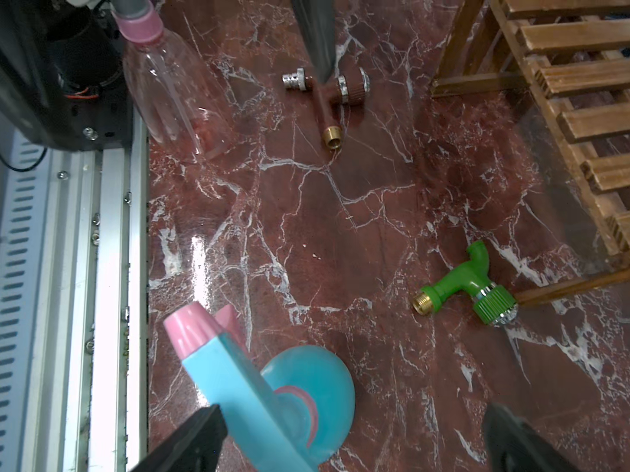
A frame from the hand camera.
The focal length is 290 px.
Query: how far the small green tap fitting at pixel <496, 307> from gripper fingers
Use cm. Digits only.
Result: 24.2
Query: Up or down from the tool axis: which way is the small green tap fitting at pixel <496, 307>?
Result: down
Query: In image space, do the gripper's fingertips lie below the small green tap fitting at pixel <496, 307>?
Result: yes
